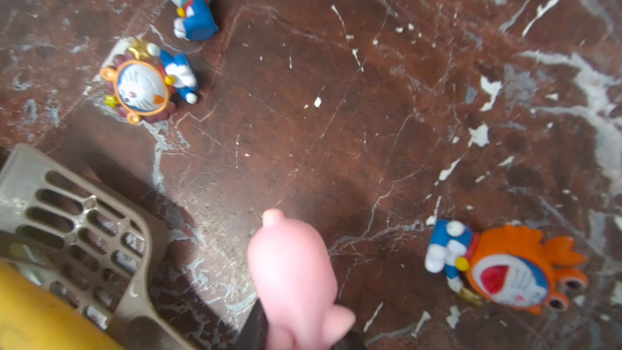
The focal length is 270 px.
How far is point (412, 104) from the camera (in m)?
0.14
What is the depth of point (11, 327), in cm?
10.9
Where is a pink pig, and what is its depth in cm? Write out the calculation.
Location: (288, 255)
Endpoints: (261, 301), (337, 288)
Size in the image = sqrt((337 - 261)^2 + (301 - 288)^2) = 77 px
True size ≈ 2.4 cm
Distance from the camera = focal length * true size / size in the image = 270 * 2.4 / 77 = 8.4 cm
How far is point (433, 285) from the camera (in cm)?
12.5
